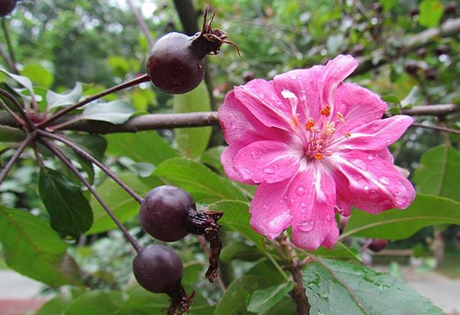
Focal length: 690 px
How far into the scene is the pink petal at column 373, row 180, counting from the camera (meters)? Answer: 0.152 m
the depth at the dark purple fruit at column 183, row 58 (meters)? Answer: 0.145 m
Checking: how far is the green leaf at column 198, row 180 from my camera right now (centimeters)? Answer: 17.7 cm
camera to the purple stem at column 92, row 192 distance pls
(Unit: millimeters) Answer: 162 mm
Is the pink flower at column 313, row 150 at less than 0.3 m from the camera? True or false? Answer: true
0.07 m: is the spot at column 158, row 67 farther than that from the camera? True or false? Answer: true
